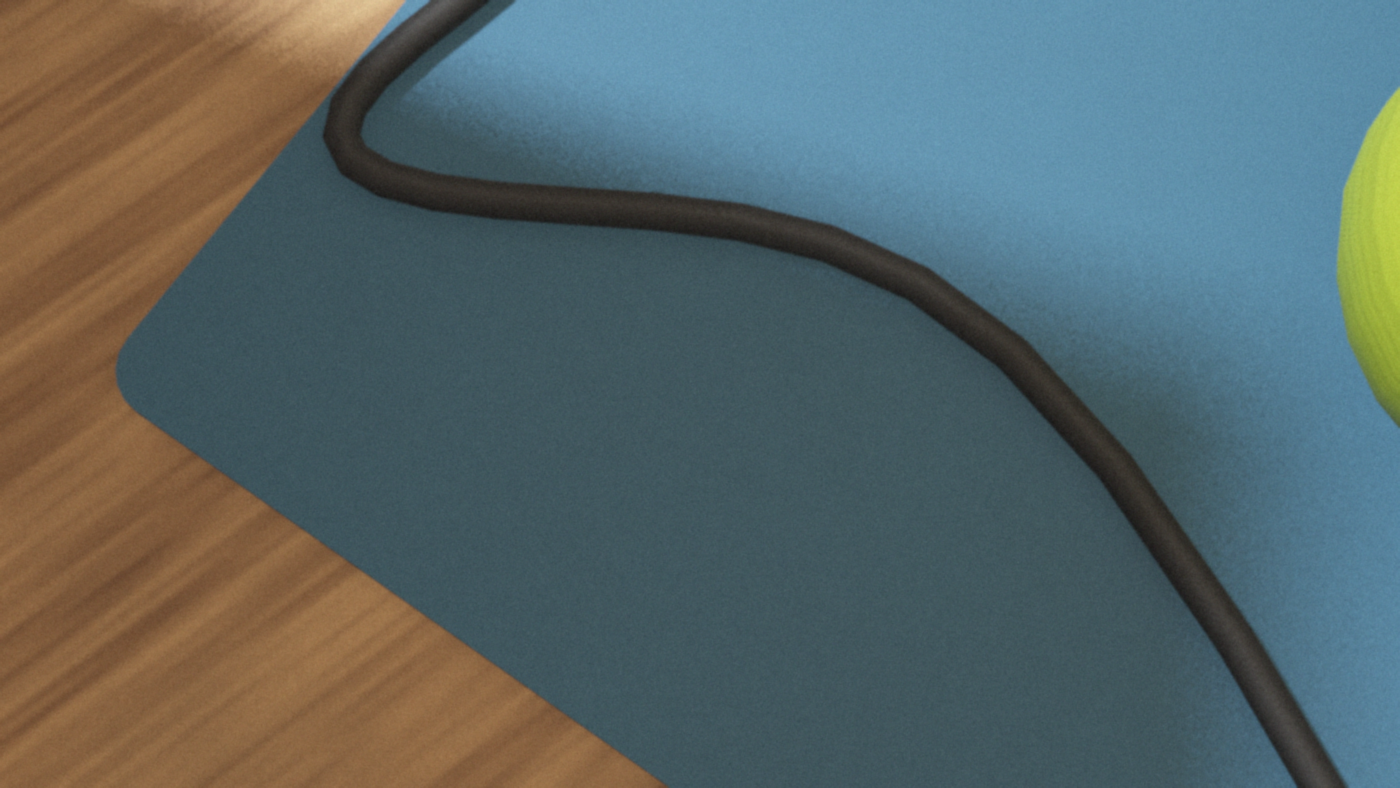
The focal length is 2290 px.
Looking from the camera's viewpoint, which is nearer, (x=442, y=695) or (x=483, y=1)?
(x=442, y=695)

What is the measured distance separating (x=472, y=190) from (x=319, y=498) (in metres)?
0.054

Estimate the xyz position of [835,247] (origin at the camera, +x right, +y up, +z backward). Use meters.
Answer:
(0.021, 0.023, -0.360)

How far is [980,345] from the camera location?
0.356 meters

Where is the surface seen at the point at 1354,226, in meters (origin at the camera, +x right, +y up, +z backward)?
(0.093, 0.024, -0.324)

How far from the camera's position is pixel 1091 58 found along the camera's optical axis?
37.7cm

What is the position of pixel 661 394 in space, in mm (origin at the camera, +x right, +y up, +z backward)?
(-6, 0, -358)

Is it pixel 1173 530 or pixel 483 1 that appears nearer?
pixel 1173 530

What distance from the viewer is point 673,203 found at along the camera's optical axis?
1.186 ft

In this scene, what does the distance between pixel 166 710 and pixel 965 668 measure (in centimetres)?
12.0

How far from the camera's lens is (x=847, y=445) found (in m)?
0.356

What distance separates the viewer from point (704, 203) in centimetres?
36.2

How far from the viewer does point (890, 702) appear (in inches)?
13.52

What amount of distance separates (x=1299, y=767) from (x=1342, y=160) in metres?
0.101

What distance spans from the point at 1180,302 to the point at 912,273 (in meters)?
0.044

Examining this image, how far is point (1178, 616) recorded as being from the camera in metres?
0.348

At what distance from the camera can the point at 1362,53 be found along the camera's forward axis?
37.8cm

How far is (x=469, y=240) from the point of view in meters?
0.366

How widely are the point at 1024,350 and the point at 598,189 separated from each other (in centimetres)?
7.2

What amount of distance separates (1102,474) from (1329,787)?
0.057 m
